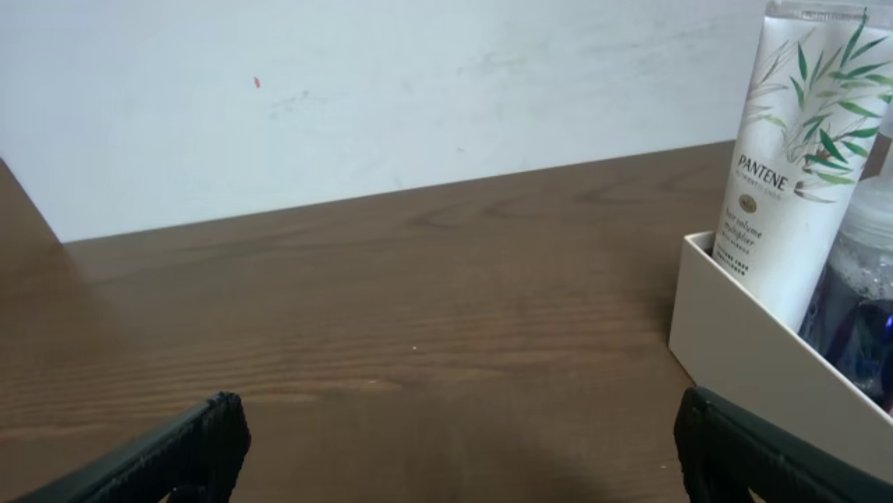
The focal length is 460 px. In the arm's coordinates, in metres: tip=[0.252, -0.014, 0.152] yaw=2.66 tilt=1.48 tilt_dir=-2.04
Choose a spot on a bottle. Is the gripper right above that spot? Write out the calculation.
Bottle: pixel (858, 299)
Where the gripper would land: below the image
Gap right in the image: about 0.187 m
Gap up in the image: about 0.107 m
Image right, in the arm's axes = (cos(yaw), sin(yaw)) = (cos(2.66), sin(2.66)) = (-0.886, 0.463)
Image up, in the arm's axes = (-sin(yaw), cos(yaw)) = (-0.463, -0.886)
Move = gap right * image right + gap up * image up = 0.187 * (-0.886, 0.463) + 0.107 * (-0.463, -0.886) = (-0.215, -0.008) m
Goal = tip + move = (0.252, -0.014) + (-0.215, -0.008) = (0.037, -0.022) m
Distance to move = sqrt((-0.215)^2 + (-0.008)^2) = 0.215 m
Lined up (within 0.02 m)? 0.215 >= 0.02, so no
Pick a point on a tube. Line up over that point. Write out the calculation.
Tube: pixel (803, 140)
Where the gripper would land: below the image
Gap right in the image: about 0.153 m
Gap up in the image: about 0.124 m
Image right, in the arm's axes = (cos(yaw), sin(yaw)) = (cos(2.66), sin(2.66)) = (-0.886, 0.463)
Image up, in the arm's axes = (-sin(yaw), cos(yaw)) = (-0.463, -0.886)
Move = gap right * image right + gap up * image up = 0.153 * (-0.886, 0.463) + 0.124 * (-0.463, -0.886) = (-0.193, -0.039) m
Goal = tip + move = (0.252, -0.014) + (-0.193, -0.039) = (0.059, -0.053) m
Distance to move = sqrt((-0.193)^2 + (-0.039)^2) = 0.197 m
Already lined up (within 0.02 m)? 0.197 >= 0.02, so no
